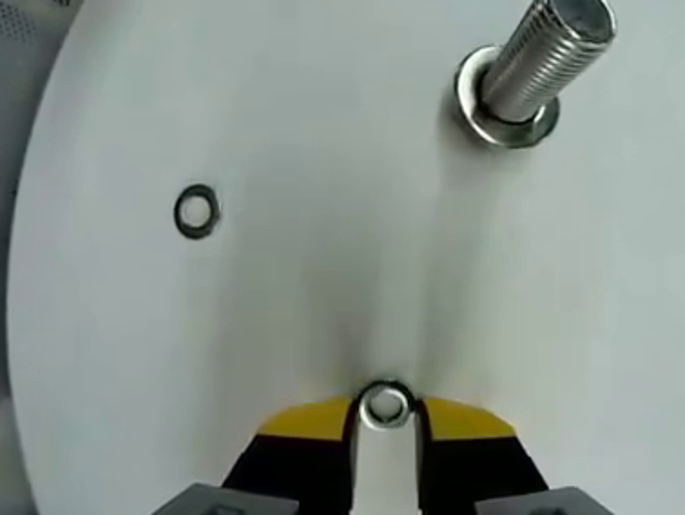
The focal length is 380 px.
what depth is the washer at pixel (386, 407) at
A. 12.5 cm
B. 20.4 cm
A
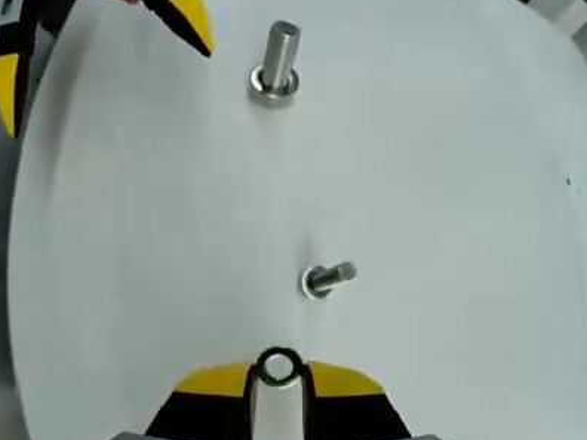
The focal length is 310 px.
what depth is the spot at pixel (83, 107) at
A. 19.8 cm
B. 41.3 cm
A
